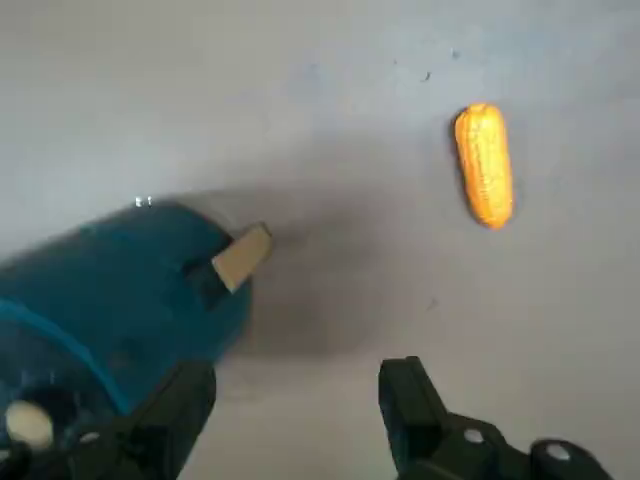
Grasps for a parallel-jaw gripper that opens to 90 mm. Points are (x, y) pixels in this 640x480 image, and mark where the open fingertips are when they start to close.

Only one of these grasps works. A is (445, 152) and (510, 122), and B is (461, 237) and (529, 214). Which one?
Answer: A

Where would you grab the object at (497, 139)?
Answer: [[451, 176], [513, 158]]

